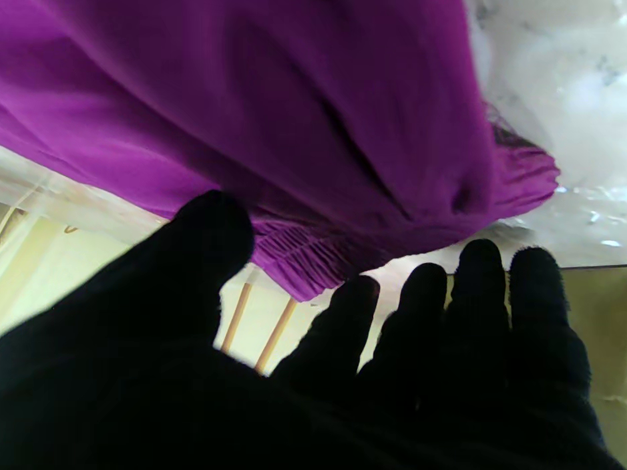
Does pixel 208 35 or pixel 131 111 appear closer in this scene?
pixel 208 35

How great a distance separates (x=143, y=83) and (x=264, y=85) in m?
0.031

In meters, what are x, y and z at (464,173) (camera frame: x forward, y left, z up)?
(0.090, -0.039, 0.016)

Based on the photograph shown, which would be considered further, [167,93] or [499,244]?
[499,244]

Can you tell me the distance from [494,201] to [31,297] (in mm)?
638

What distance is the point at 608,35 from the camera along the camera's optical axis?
6.3 centimetres

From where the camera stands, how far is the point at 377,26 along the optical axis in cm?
6.9

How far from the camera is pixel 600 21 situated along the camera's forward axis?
0.061m

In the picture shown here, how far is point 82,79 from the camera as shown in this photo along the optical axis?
0.113 m

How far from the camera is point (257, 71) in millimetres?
87

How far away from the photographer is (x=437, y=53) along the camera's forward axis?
0.228 ft

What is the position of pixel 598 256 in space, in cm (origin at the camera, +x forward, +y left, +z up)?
(12.8, -10.9, -0.8)

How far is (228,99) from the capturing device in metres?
0.094

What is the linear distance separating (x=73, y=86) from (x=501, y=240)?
15.4cm

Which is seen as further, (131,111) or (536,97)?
(131,111)

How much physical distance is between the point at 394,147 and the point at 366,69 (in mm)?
20

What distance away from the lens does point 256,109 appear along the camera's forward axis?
0.094 meters

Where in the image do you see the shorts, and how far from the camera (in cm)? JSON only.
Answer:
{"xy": [261, 94], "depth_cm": 9.1}
